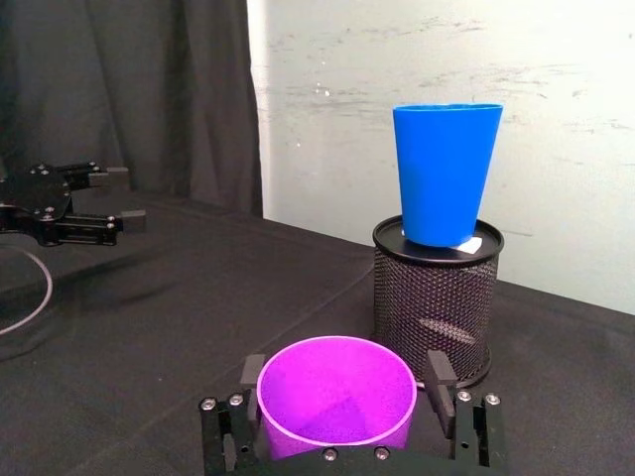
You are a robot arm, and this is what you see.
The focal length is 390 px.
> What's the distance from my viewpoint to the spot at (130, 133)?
Approximately 785 millimetres.
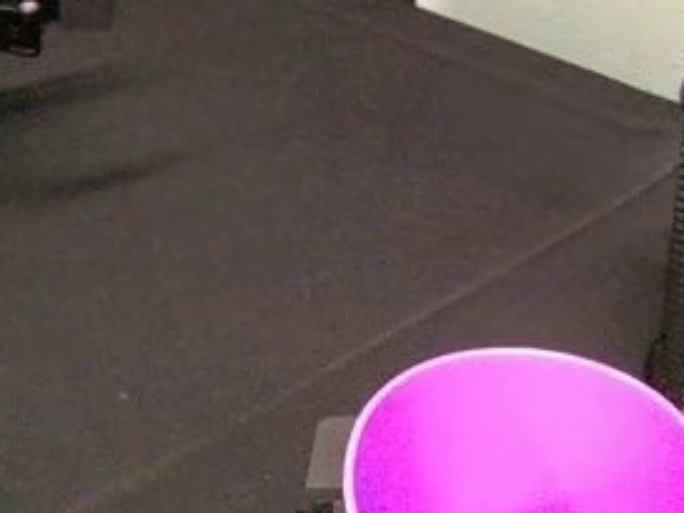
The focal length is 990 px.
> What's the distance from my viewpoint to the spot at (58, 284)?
Approximately 354 millimetres.
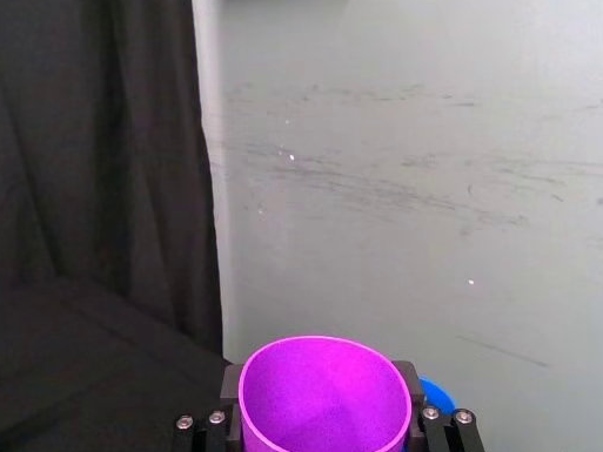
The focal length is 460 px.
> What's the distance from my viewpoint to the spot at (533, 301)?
Approximately 595 millimetres.
